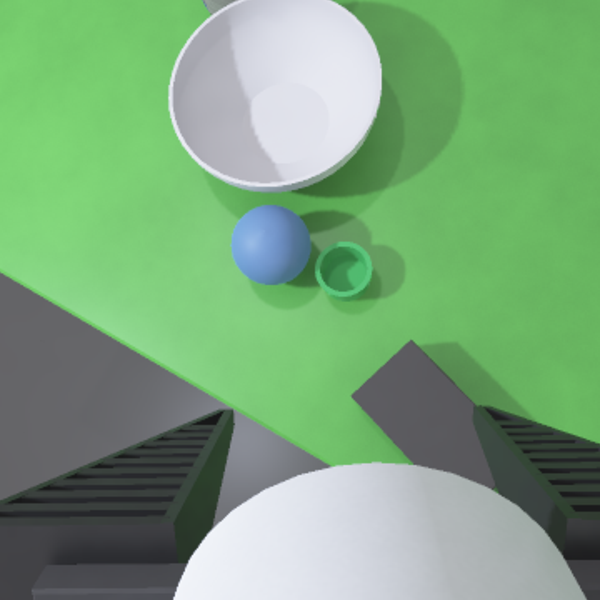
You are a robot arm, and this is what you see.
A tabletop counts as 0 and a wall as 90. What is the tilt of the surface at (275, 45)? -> 43°
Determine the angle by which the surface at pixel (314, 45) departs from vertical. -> 46°
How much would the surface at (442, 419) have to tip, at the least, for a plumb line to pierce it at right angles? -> 0°
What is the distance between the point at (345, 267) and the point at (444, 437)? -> 11 cm
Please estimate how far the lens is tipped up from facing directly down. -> 16°
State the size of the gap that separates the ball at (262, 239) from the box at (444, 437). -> 7 cm
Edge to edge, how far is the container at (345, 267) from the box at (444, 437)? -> 4 cm
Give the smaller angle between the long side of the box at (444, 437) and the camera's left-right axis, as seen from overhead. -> 48°
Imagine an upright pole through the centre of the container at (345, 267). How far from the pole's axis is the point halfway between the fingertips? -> 9 cm
